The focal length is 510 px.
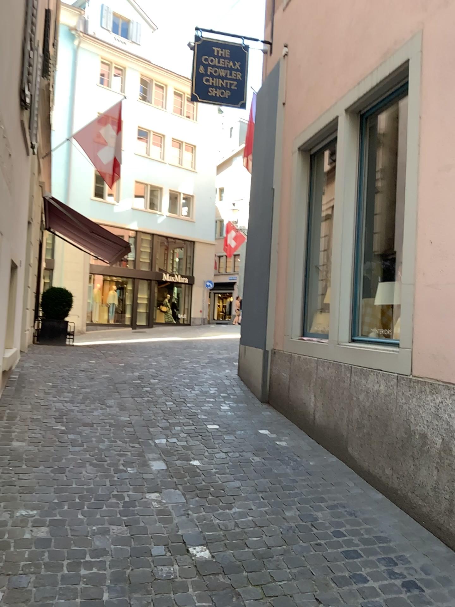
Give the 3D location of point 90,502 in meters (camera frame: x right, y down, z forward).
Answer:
(-0.81, 1.18, 2.98)

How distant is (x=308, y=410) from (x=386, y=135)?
2.56 metres

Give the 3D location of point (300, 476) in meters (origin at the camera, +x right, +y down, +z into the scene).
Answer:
(0.52, 1.25, 3.62)

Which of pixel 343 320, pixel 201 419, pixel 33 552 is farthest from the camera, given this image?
pixel 201 419

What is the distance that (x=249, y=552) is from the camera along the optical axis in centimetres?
263

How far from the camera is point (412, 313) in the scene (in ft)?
10.8

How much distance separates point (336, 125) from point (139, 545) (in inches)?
147

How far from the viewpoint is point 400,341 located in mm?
3490

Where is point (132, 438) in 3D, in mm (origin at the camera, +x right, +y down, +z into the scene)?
(-788, 1126, 4168)

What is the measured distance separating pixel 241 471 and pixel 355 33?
3702 millimetres

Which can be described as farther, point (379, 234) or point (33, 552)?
point (379, 234)

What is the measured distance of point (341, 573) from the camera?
2480 mm

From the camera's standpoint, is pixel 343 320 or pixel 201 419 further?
pixel 201 419

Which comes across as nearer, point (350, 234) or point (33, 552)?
point (33, 552)

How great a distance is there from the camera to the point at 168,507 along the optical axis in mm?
3033

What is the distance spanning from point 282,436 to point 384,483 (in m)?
1.25

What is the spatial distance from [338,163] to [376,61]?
88 cm

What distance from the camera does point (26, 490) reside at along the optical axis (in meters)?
3.05

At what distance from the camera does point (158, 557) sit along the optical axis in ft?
8.24

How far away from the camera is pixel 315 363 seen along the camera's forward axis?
4.65m

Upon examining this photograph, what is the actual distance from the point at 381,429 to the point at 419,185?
5.45 feet

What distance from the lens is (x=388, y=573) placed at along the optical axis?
2488 mm

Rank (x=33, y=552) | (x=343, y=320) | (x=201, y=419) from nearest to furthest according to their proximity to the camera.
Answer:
(x=33, y=552)
(x=343, y=320)
(x=201, y=419)
